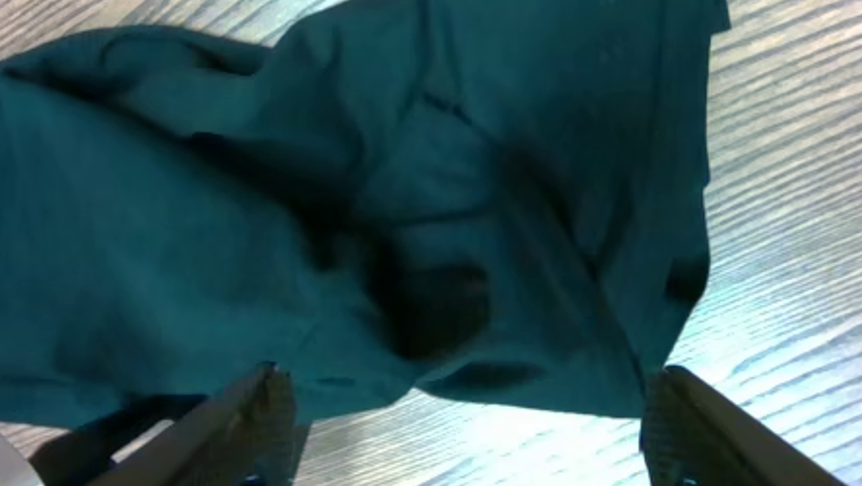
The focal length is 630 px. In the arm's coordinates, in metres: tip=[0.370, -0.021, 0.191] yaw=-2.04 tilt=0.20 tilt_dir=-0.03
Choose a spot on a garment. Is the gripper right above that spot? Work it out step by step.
Garment: at (379, 205)
Where the gripper would land: (506, 139)
Offset right in the image ≈ -0.058 m
Offset up in the image ≈ -0.033 m
Image right, in the arm's axes = (cos(yaw), sin(yaw)) = (cos(-2.04), sin(-2.04)) = (-0.452, -0.892)
Image up, in the arm's axes = (-sin(yaw), cos(yaw)) = (0.892, -0.452)
Move = offset right × image right + offset up × image up = -0.058 × (-0.452, -0.892) + (-0.033) × (0.892, -0.452) = (-0.003, 0.067) m
Goal = tip + move = (0.370, -0.021) + (-0.003, 0.067) = (0.367, 0.046) m
Length of the move = √((-0.003)² + 0.067²) = 0.067 m
Lined up (within 0.02 m)? 0.067 ≥ 0.02, so no
